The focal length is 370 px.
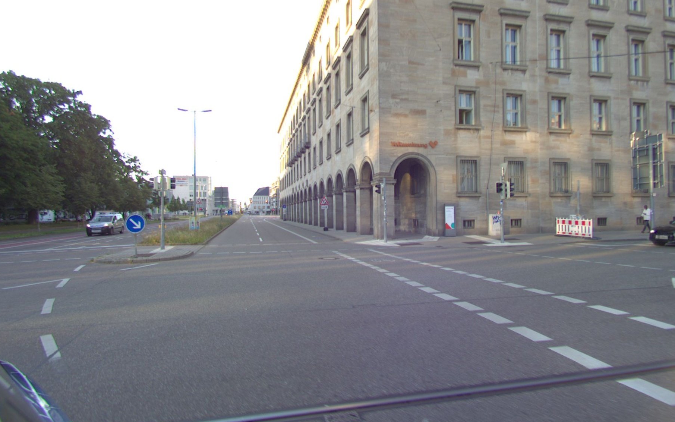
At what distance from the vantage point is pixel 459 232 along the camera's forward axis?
22764mm

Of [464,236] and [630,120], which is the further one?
[630,120]

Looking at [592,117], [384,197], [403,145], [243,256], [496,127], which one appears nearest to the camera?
[243,256]

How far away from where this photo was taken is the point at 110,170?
6118cm

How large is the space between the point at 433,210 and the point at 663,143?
1429cm

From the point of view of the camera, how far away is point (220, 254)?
599 inches

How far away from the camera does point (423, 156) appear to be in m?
22.2

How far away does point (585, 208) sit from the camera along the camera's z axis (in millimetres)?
24995

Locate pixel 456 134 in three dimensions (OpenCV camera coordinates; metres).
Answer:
(7.23, -4.55, 22.81)

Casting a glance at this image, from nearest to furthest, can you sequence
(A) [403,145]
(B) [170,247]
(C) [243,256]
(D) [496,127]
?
1. (C) [243,256]
2. (B) [170,247]
3. (A) [403,145]
4. (D) [496,127]

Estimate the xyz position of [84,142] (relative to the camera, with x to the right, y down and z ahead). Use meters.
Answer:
(-32.52, -8.55, 47.02)

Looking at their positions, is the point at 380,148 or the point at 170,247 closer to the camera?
the point at 170,247

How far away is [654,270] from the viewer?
9.76m

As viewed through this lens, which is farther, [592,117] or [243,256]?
[592,117]

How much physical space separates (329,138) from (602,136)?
2115cm

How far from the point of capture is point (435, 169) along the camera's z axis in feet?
73.7

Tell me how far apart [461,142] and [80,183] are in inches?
1773

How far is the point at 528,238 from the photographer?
22069 millimetres

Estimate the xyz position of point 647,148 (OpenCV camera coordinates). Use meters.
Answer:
(19.24, -3.79, 23.44)

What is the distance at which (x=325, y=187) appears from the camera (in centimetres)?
3640

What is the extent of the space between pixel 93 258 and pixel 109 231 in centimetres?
1826

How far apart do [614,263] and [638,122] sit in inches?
855

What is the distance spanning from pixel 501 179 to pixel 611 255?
6968mm
